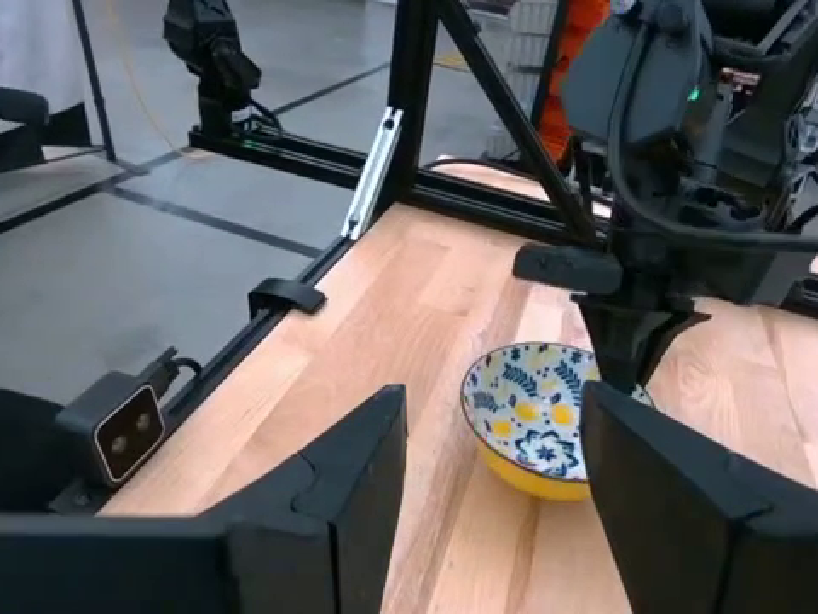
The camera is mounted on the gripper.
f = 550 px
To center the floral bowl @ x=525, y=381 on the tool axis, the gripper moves 5 centimetres right and 12 centimetres down.
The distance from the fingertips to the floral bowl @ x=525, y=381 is 28 centimetres.
